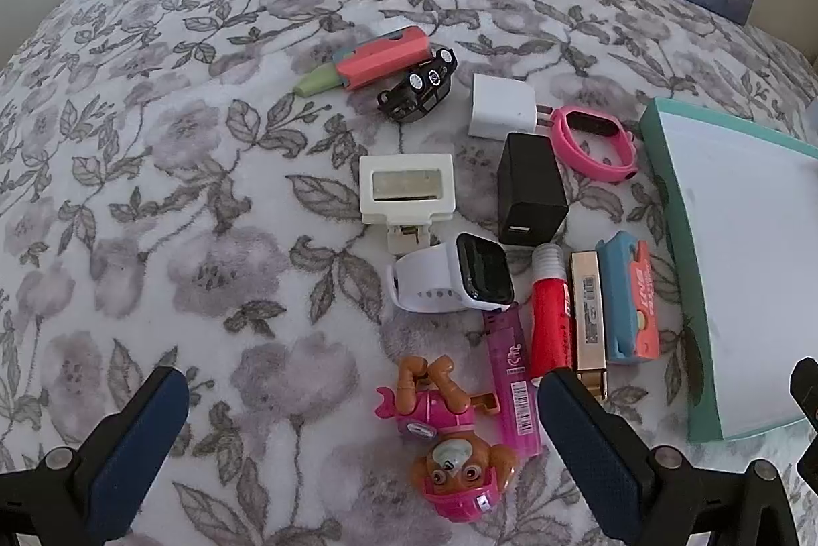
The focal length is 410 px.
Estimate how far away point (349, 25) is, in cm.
31.4
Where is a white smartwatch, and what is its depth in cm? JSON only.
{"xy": [465, 273], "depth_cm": 16.6}
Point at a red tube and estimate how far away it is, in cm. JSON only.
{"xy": [551, 300], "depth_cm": 18.4}
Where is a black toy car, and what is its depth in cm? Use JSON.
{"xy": [428, 82], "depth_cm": 24.0}
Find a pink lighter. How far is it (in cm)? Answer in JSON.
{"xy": [506, 346], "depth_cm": 18.7}
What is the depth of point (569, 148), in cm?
22.8
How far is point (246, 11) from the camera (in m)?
0.35
